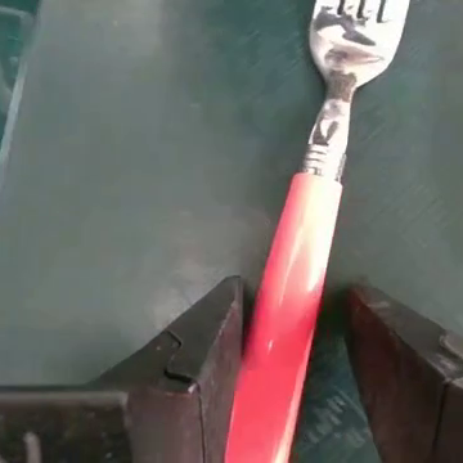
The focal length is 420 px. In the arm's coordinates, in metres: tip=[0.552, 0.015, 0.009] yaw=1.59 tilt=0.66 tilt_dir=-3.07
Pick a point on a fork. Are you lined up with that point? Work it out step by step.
Fork: at (306, 245)
Where the gripper would land if it went straight down: (303, 301)
Offset right in the picture: about 0.000 m
Offset up in the picture: about 0.011 m
Picture right, in the arm's axes = (cos(yaw), sin(yaw)) = (cos(1.59), sin(1.59)) = (-0.019, 1.000)
Picture up, in the arm's axes = (-sin(yaw), cos(yaw)) = (-1.000, -0.019)
Move = offset right * picture right + offset up * picture up = 0.000 * (-0.019, 1.000) + 0.011 * (-1.000, -0.019) = (-0.011, 0.000) m
Goal = tip + move = (0.552, 0.015) + (-0.011, 0.000) = (0.541, 0.015) m
Length of the move = sqrt((-0.011)^2 + 0.000^2) = 0.011 m
Lined up (within 0.02 m)? 0.011 < 0.02, so yes
